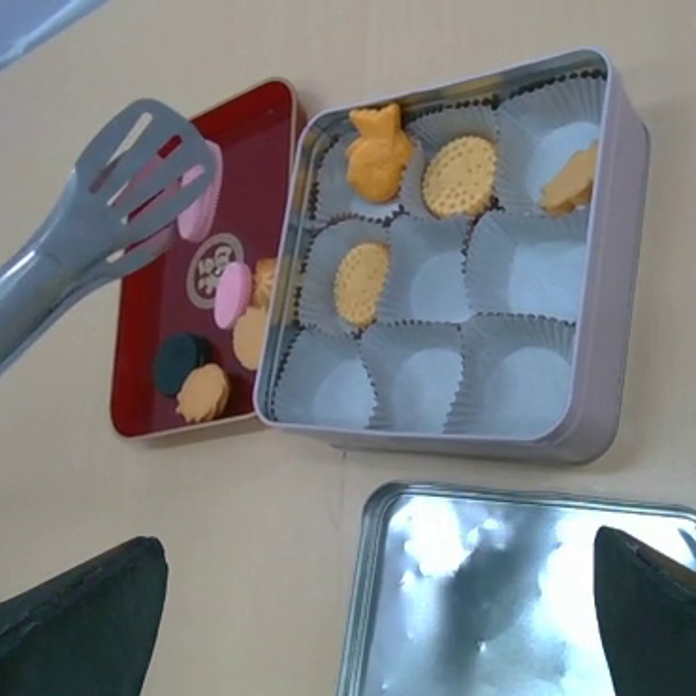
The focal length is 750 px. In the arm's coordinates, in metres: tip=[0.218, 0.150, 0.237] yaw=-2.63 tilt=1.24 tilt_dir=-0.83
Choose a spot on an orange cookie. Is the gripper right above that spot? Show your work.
Orange cookie: pixel (204, 394)
Spot straight below the gripper: (676, 618)
Offset right in the image ≈ -0.266 m
Offset up in the image ≈ 0.154 m
Image right, in the arm's axes = (cos(yaw), sin(yaw)) = (cos(-2.63), sin(-2.63)) = (-0.872, -0.490)
Image up, in the arm's axes = (-sin(yaw), cos(yaw)) = (0.490, -0.872)
Move = offset right · image right + offset up · image up = -0.266 · (-0.872, -0.490) + 0.154 · (0.490, -0.872) = (0.307, -0.004) m
Goal = tip + move = (0.218, 0.150) + (0.307, -0.004) = (0.525, 0.146) m
Distance to move = √(0.307² + (-0.004)²) = 0.307 m
Lined up (within 0.02 m)? 0.307 ≥ 0.02, so no
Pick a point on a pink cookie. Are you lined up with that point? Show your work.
Pink cookie: pixel (234, 290)
Spot straight below the gripper: (676, 618)
Offset right in the image ≈ -0.242 m
Offset up in the image ≈ 0.220 m
Image right, in the arm's axes = (cos(yaw), sin(yaw)) = (cos(-2.63), sin(-2.63)) = (-0.872, -0.490)
Image up, in the arm's axes = (-sin(yaw), cos(yaw)) = (0.490, -0.872)
Move = offset right · image right + offset up · image up = -0.242 · (-0.872, -0.490) + 0.220 · (0.490, -0.872) = (0.319, -0.073) m
Goal = tip + move = (0.218, 0.150) + (0.319, -0.073) = (0.537, 0.077) m
Distance to move = √(0.319² + (-0.073)²) = 0.327 m
Lined up (within 0.02 m)? 0.327 ≥ 0.02, so no
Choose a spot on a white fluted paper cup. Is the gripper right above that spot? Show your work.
White fluted paper cup: pixel (525, 262)
Spot straight below the gripper: (676, 618)
Offset right in the image ≈ -0.047 m
Offset up in the image ≈ 0.179 m
Image right, in the arm's axes = (cos(yaw), sin(yaw)) = (cos(-2.63), sin(-2.63)) = (-0.872, -0.490)
Image up, in the arm's axes = (-sin(yaw), cos(yaw)) = (0.490, -0.872)
Move = offset right · image right + offset up · image up = -0.047 · (-0.872, -0.490) + 0.179 · (0.490, -0.872) = (0.129, -0.133) m
Goal = tip + move = (0.218, 0.150) + (0.129, -0.133) = (0.347, 0.017) m
Distance to move = √(0.129² + (-0.133)²) = 0.185 m
Lined up (within 0.02 m)? 0.185 ≥ 0.02, so no
